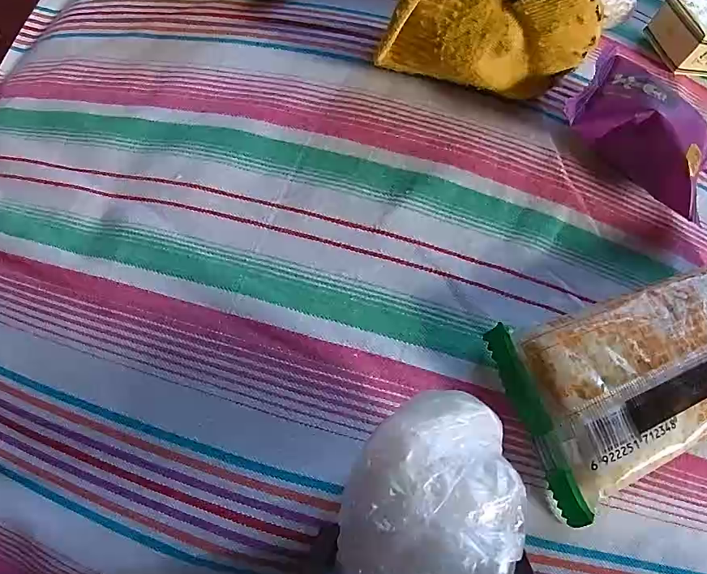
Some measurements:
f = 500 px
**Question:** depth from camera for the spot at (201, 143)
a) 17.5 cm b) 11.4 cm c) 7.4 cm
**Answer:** a)

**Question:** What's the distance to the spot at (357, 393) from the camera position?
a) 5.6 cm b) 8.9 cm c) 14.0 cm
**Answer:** c)

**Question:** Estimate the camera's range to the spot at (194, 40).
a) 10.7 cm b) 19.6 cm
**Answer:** b)

